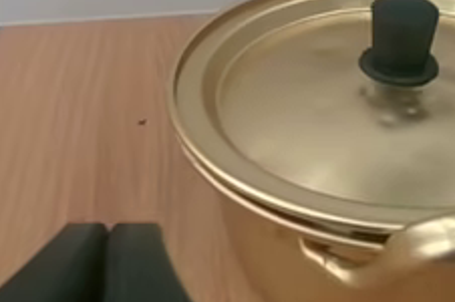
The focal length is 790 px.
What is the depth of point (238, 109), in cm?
28.2
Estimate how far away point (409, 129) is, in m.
0.25
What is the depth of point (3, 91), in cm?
43.3
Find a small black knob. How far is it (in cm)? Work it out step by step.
Location: (403, 39)
Opposite edges: (370, 37), (431, 41)
Apparent span = √((431 − 370)² + (41 − 37)²) = 61 px
Physical span ≈ 2.0 cm
Depth = focal length × physical span / apparent span = 790 × 2.0 / 61 = 25.9 cm
